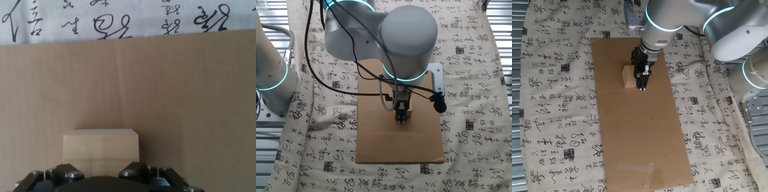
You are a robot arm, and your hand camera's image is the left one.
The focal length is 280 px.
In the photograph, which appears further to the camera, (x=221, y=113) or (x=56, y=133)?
(x=221, y=113)

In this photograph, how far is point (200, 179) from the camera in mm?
294

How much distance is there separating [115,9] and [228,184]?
0.706ft

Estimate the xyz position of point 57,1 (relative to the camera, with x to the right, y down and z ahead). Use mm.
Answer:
(-75, -101, 294)

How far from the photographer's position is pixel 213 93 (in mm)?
304

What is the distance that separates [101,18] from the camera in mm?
297

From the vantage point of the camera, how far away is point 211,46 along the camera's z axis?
0.31 m

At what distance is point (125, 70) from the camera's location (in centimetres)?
29.4

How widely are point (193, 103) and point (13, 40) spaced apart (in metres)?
0.20

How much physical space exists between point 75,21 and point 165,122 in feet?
0.47

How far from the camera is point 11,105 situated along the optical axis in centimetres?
27.5

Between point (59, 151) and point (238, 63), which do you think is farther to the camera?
point (238, 63)

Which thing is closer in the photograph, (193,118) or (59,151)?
(59,151)

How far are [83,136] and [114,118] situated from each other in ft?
0.32

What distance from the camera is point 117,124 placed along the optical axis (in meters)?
0.29

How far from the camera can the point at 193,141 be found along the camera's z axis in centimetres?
29.7

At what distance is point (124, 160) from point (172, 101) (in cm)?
12.4

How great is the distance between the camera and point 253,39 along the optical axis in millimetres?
315

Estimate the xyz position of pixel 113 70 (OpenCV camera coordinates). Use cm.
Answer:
(-1.5, -2.6, 29.3)

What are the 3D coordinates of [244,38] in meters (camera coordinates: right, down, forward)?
(0.126, -0.062, 0.314)

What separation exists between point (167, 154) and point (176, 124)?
0.03m
